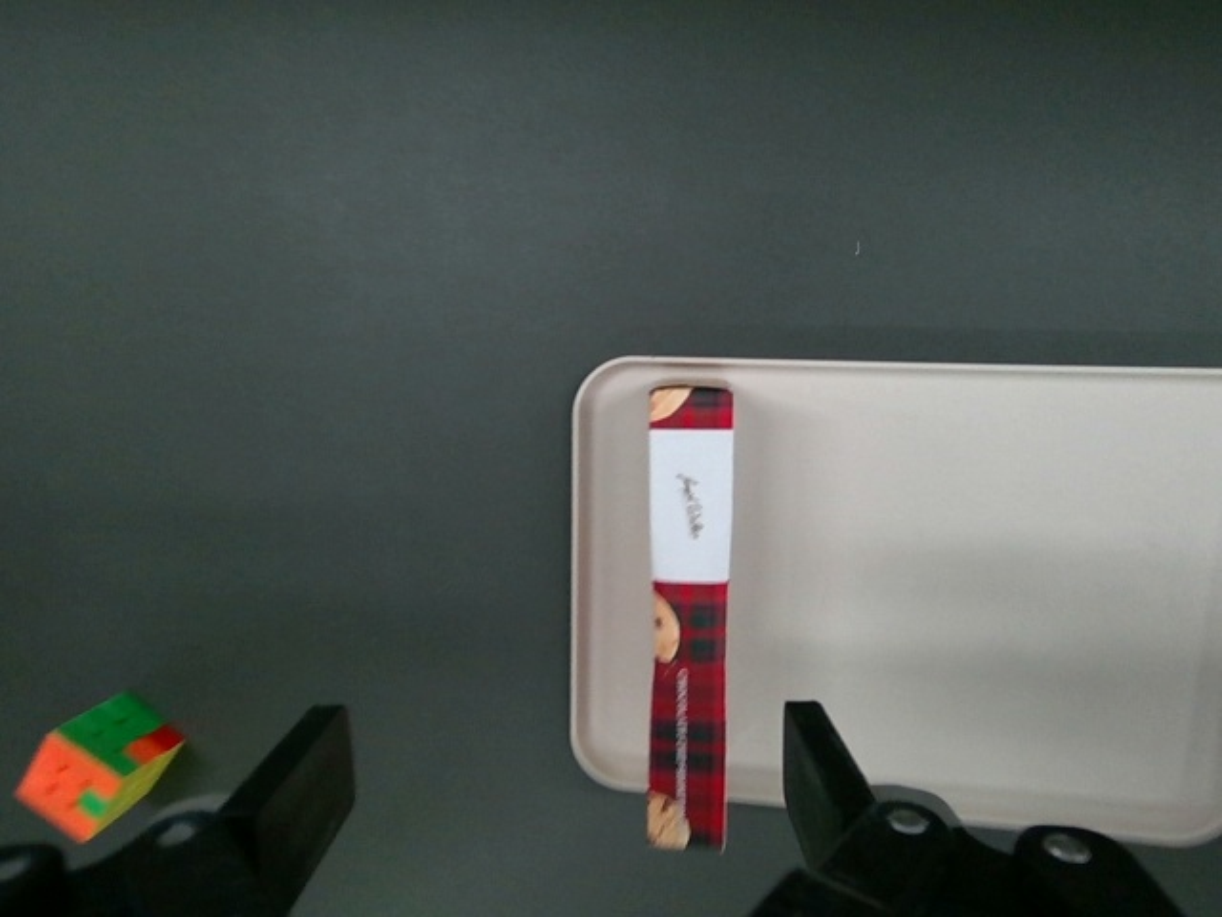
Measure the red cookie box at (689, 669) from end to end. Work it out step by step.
Actual size ≈ 22.8 cm
Edge pixels: (689, 847), (691, 386)
Size in pixels = sqrt((691 - 689)^2 + (847 - 386)^2) = 461 px
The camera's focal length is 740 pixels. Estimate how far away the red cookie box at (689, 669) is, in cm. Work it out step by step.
Depth = focal length * actual size / size in pixels = 740 * 22.8 / 461 = 36.6 cm
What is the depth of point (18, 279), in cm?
46.1
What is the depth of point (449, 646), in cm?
45.3
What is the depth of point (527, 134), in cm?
40.4
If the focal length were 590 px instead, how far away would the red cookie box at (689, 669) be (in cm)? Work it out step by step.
Depth = focal length * actual size / size in pixels = 590 * 22.8 / 461 = 29.2 cm
